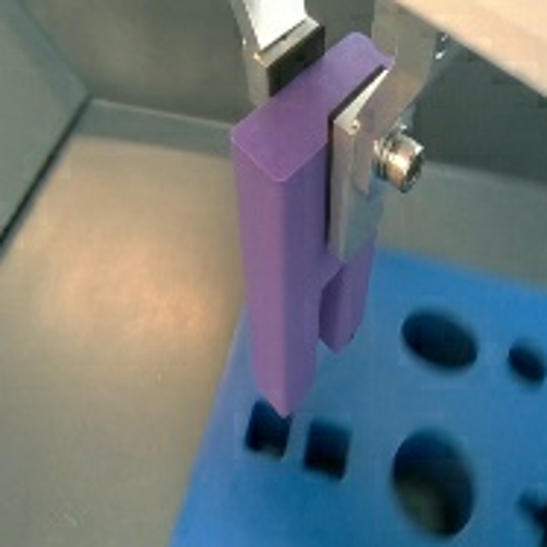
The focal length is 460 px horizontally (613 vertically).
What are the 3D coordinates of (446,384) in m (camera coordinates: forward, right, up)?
(0.256, 0.099, -0.048)

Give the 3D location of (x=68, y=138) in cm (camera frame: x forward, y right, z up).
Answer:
(44.8, -19.5, 9.6)

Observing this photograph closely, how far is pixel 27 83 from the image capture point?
435mm

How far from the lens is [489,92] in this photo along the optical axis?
1.193 ft

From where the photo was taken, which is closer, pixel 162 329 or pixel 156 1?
pixel 162 329

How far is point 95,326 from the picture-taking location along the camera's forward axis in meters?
0.348

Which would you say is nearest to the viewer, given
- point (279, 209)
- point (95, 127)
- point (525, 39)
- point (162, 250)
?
point (525, 39)

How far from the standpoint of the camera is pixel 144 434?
0.305m

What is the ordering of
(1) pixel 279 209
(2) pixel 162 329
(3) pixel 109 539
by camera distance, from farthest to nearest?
(2) pixel 162 329, (3) pixel 109 539, (1) pixel 279 209

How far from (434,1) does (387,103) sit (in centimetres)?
3.4

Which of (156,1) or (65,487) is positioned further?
(156,1)

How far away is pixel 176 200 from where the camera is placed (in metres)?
0.404

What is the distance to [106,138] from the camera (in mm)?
446

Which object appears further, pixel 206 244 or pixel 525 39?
pixel 206 244

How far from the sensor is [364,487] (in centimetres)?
23.2

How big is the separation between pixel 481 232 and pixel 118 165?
32.4cm

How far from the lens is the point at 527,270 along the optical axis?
35.1cm

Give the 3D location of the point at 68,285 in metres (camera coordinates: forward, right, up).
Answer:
(0.367, -0.161, -0.007)

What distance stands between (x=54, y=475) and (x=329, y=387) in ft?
0.601

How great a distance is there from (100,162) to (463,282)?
32.6 centimetres

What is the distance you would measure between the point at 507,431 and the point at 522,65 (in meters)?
0.216

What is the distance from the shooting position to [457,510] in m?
0.249
